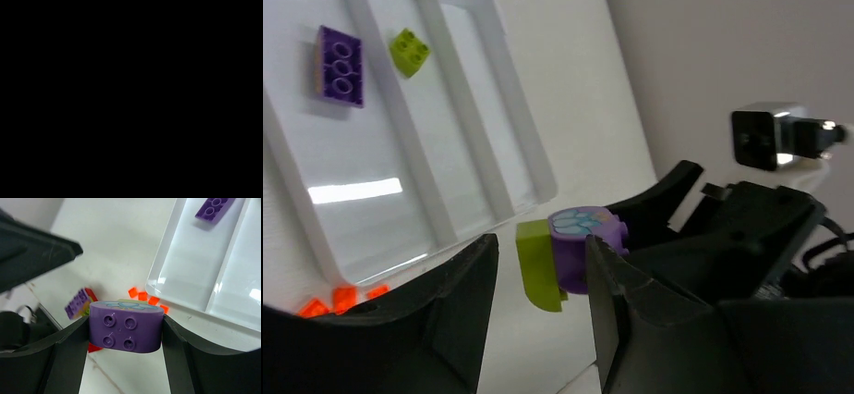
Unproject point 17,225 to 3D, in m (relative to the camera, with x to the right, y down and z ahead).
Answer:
(-0.087, -0.054, 0.121)

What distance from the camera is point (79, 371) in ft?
0.371

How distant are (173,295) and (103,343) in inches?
7.45

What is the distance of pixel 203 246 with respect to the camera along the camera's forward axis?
0.873 feet

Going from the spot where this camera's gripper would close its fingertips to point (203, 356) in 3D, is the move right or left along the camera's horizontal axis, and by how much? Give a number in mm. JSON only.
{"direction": "right", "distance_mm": 32}

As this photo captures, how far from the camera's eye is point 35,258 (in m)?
0.127

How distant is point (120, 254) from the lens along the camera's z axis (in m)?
0.361

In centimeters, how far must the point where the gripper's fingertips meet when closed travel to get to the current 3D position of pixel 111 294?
20.9

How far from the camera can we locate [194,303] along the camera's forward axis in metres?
0.259

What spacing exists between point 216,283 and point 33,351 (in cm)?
25.1

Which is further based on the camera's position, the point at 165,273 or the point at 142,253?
the point at 142,253

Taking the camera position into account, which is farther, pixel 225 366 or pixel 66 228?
pixel 66 228

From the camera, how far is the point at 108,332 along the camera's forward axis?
0.119 m

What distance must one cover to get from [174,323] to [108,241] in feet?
1.070

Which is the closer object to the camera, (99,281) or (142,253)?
(142,253)

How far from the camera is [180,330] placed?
0.100m

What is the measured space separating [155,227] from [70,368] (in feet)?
1.009

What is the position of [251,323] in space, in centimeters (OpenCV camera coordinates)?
(16.2, 3.6, 21.5)

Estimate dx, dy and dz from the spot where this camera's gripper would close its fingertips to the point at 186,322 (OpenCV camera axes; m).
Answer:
(0.094, 0.022, 0.112)

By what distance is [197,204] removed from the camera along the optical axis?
0.285 m

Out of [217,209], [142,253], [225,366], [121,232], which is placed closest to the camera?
[225,366]

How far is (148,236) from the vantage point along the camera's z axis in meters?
0.332

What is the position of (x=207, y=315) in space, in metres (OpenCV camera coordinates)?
(0.117, 0.028, 0.247)

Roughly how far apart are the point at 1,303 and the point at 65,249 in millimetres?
660

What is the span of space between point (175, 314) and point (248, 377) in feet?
0.776

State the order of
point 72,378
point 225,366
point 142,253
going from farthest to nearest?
point 142,253 > point 72,378 > point 225,366

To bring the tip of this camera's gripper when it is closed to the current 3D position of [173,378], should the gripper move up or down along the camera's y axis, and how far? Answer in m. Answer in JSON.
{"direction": "down", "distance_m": 0.034}
